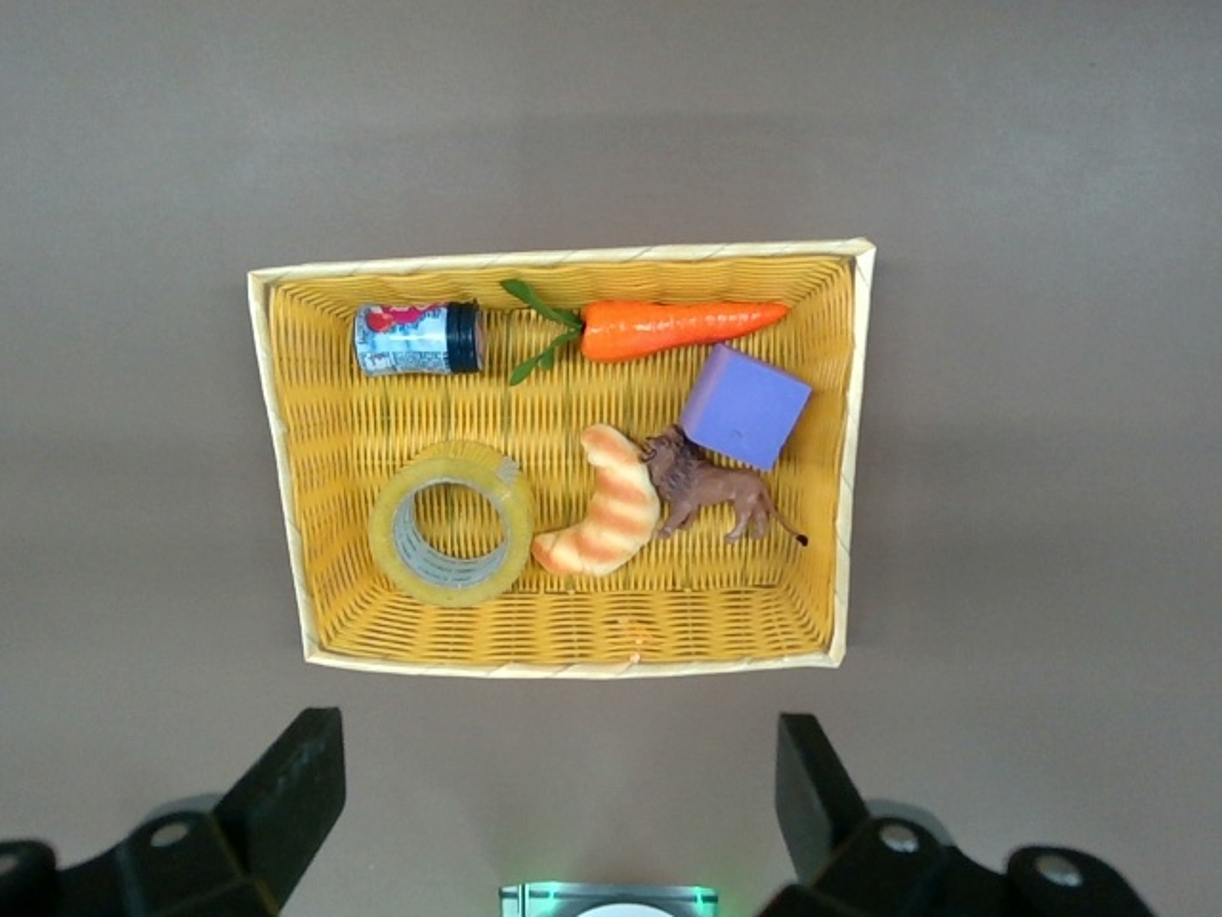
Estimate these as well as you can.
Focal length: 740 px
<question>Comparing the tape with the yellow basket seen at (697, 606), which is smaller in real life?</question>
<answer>The tape.</answer>
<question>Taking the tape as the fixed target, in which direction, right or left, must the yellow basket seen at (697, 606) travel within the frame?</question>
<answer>Left.</answer>
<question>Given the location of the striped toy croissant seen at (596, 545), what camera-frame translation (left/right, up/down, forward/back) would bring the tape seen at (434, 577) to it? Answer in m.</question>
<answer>0.117 meters right, 0.023 meters up, 0.004 meters forward.</answer>
